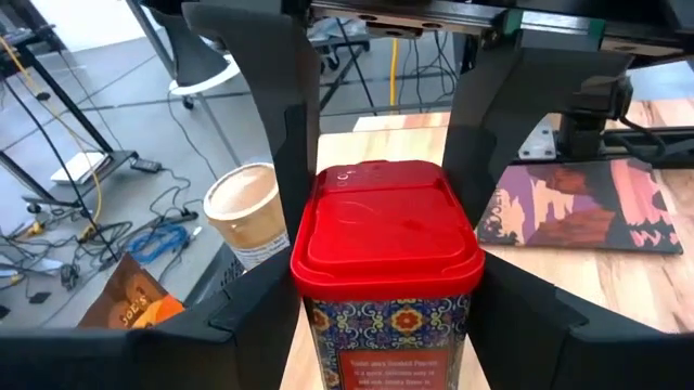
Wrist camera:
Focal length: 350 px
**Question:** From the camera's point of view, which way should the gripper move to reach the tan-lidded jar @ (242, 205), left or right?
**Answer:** left

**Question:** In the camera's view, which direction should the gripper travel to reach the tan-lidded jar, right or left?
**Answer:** left

